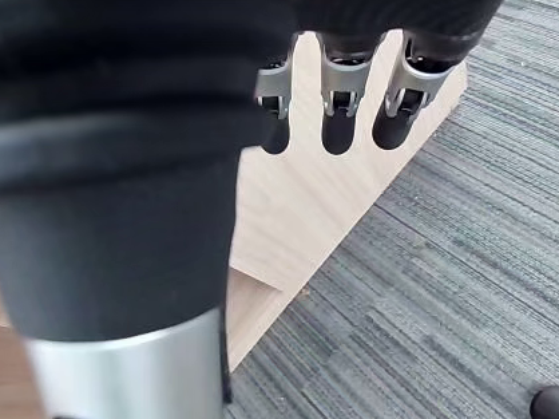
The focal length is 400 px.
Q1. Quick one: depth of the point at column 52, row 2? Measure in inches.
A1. around 1.7 inches

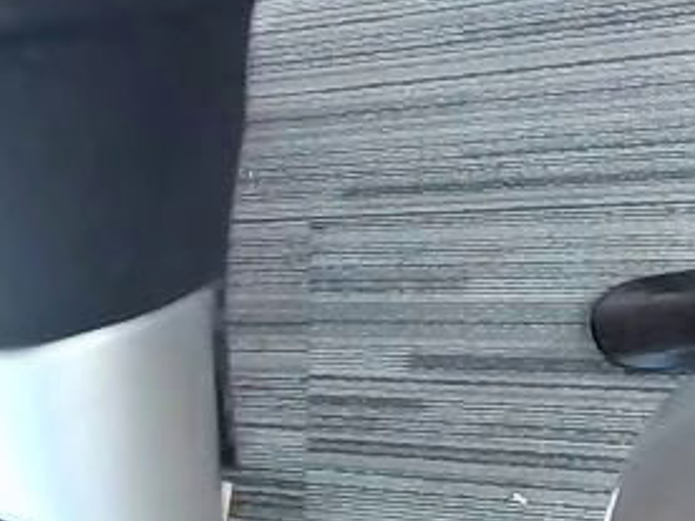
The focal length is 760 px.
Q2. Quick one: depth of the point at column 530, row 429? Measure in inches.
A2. around 24.1 inches

